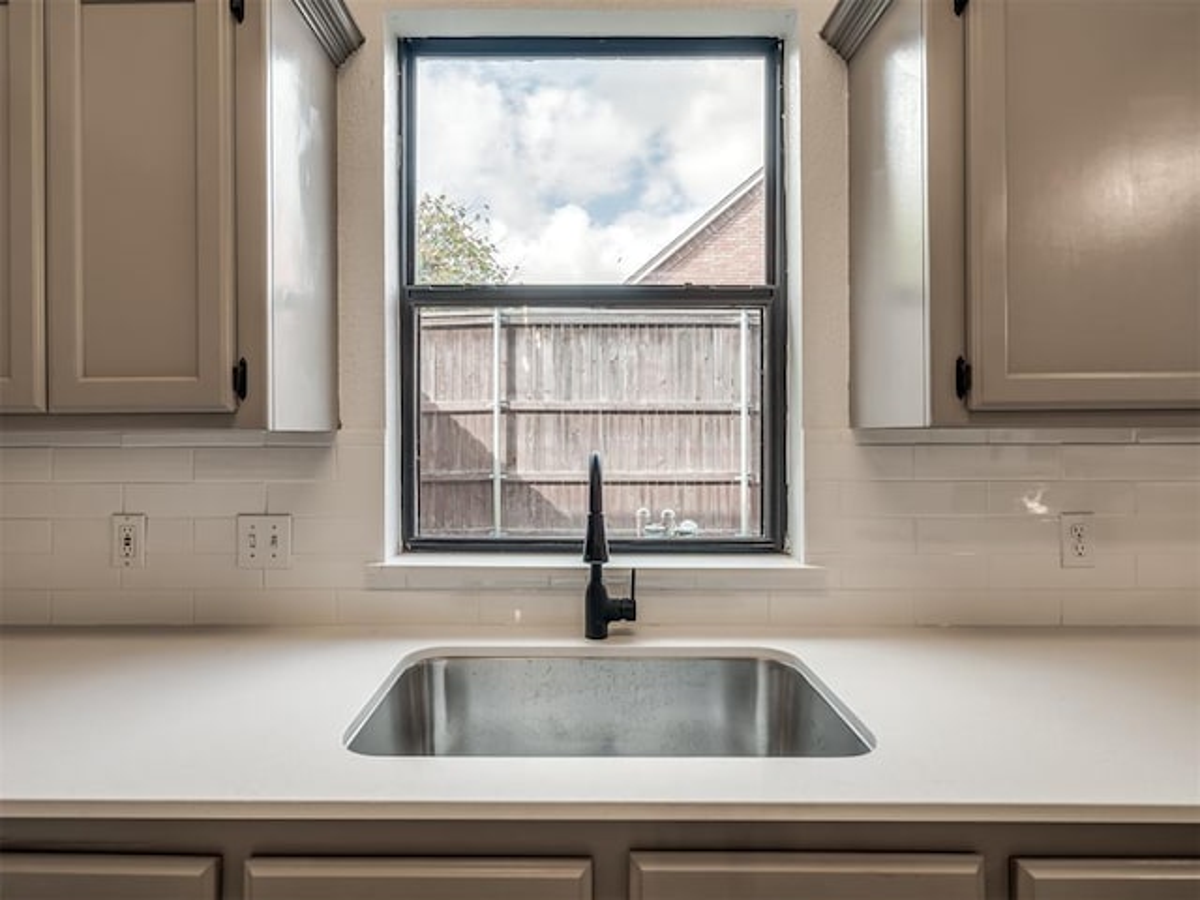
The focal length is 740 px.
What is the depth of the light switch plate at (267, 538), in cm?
162.5
